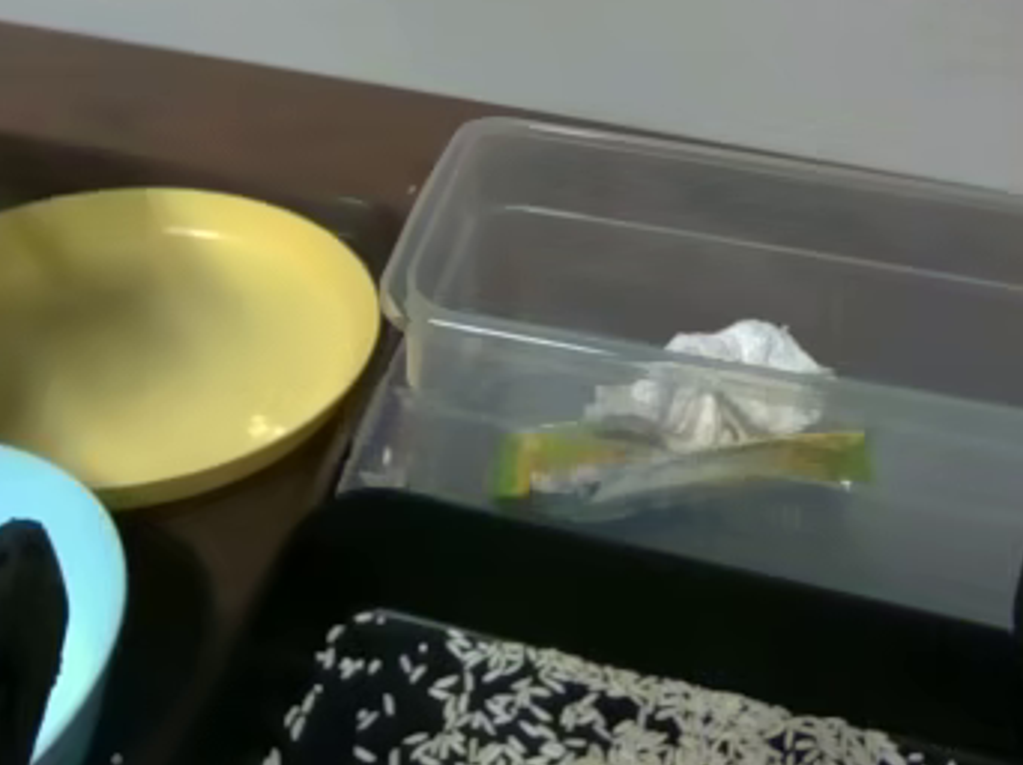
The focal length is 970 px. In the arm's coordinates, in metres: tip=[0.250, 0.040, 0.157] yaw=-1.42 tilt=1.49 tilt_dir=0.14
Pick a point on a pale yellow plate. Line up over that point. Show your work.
Pale yellow plate: pixel (127, 330)
Going straight down, the gripper lands: below the picture
Error right in the picture ≈ -0.143 m
Error up in the picture ≈ 0.247 m
Picture right, in the arm's axes = (cos(yaw), sin(yaw)) = (cos(-1.42), sin(-1.42)) = (0.150, -0.989)
Picture up, in the arm's axes = (-sin(yaw), cos(yaw)) = (0.989, 0.150)
Move = error right × picture right + error up × picture up = -0.143 × (0.150, -0.989) + 0.247 × (0.989, 0.150) = (0.223, 0.178) m
Goal = tip + move = (0.250, 0.040) + (0.223, 0.178) = (0.473, 0.218) m
Length of the move = √(0.223² + 0.178²) = 0.285 m
Lined up to begin with (within 0.02 m)? 0.285 ≥ 0.02, so no
